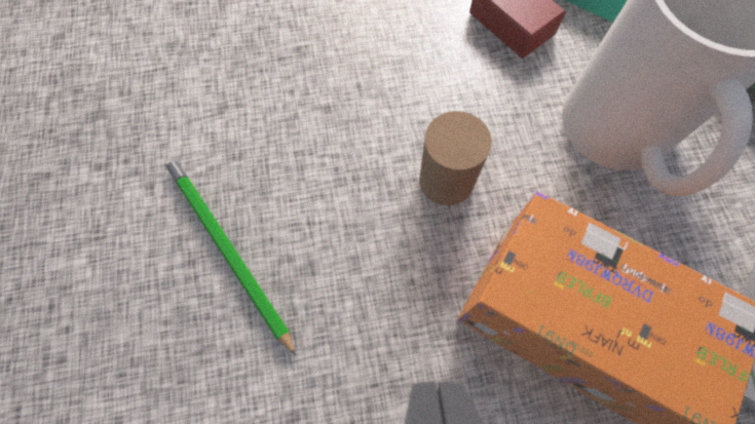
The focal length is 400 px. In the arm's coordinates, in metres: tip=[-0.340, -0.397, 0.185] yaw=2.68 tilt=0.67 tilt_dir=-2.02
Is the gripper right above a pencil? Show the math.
Pencil: pixel (231, 256)
Spot straight below the gripper: (410, 382)
Offset right in the picture ≈ -0.099 m
Offset up in the picture ≈ 0.066 m
Picture right, in the arm's axes = (cos(yaw), sin(yaw)) = (cos(2.68), sin(2.68)) = (-0.895, 0.445)
Picture up, in the arm's axes = (-sin(yaw), cos(yaw)) = (-0.445, -0.895)
Move = offset right × picture right + offset up × picture up = -0.099 × (-0.895, 0.445) + 0.066 × (-0.445, -0.895) = (0.059, -0.103) m
Target = tip + move = (-0.340, -0.397) + (0.059, -0.103) = (-0.281, -0.500) m
Length of the move = √(0.059² + (-0.103)²) = 0.119 m
Lined up (within 0.02 m)? 0.119 ≥ 0.02, so no
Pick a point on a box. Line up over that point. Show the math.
Box: pixel (618, 321)
Spot straight below the gripper: (410, 382)
Offset right in the picture ≈ 0.080 m
Offset up in the picture ≈ 0.025 m
Picture right, in the arm's axes = (cos(yaw), sin(yaw)) = (cos(2.68), sin(2.68)) = (-0.895, 0.445)
Picture up, in the arm's axes = (-sin(yaw), cos(yaw)) = (-0.445, -0.895)
Move = offset right × picture right + offset up × picture up = 0.080 × (-0.895, 0.445) + 0.025 × (-0.445, -0.895) = (-0.083, 0.013) m
Target = tip + move = (-0.340, -0.397) + (-0.083, 0.013) = (-0.423, -0.384) m
Length of the move = √((-0.083)² + 0.013²) = 0.084 m
Lined up to begin with (within 0.02 m)? 0.084 ≥ 0.02, so no
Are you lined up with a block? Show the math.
Block: pixel (519, 22)
Spot straight below the gripper: (410, 382)
Offset right in the picture ≈ 0.069 m
Offset up in the picture ≈ 0.219 m
Picture right, in the arm's axes = (cos(yaw), sin(yaw)) = (cos(2.68), sin(2.68)) = (-0.895, 0.445)
Picture up, in the arm's axes = (-sin(yaw), cos(yaw)) = (-0.445, -0.895)
Move = offset right × picture right + offset up × picture up = 0.069 × (-0.895, 0.445) + 0.219 × (-0.445, -0.895) = (-0.159, -0.165) m
Target = tip + move = (-0.340, -0.397) + (-0.159, -0.165) = (-0.499, -0.562) m
Length of the move = √((-0.159)² + (-0.165)²) = 0.229 m
Lined up (within 0.02 m)? 0.229 ≥ 0.02, so no
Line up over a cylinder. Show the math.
Cylinder: pixel (453, 156)
Spot straight below the gripper: (410, 382)
Offset right in the picture ≈ 0.019 m
Offset up in the picture ≈ 0.107 m
Picture right, in the arm's axes = (cos(yaw), sin(yaw)) = (cos(2.68), sin(2.68)) = (-0.895, 0.445)
Picture up, in the arm's axes = (-sin(yaw), cos(yaw)) = (-0.445, -0.895)
Move = offset right × picture right + offset up × picture up = 0.019 × (-0.895, 0.445) + 0.107 × (-0.445, -0.895) = (-0.065, -0.087) m
Target = tip + move = (-0.340, -0.397) + (-0.065, -0.087) = (-0.405, -0.484) m
Length of the move = √((-0.065)² + (-0.087)²) = 0.109 m
Lined up to begin with (within 0.02 m)? 0.109 ≥ 0.02, so no
